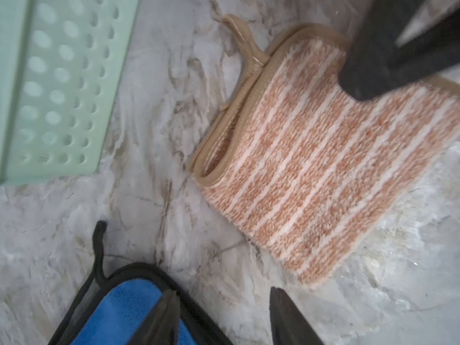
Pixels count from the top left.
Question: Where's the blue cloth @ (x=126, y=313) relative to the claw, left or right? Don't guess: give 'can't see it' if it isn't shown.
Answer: left

